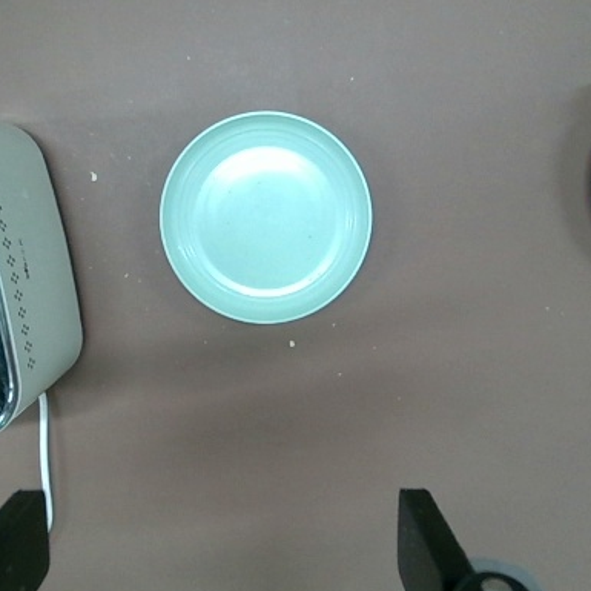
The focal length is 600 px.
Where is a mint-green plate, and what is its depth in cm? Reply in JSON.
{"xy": [266, 217], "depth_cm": 57.6}
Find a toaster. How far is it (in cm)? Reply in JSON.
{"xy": [14, 270], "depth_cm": 44.1}
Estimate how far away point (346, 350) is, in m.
0.60
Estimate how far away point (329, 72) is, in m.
0.56
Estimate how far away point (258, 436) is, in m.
0.61
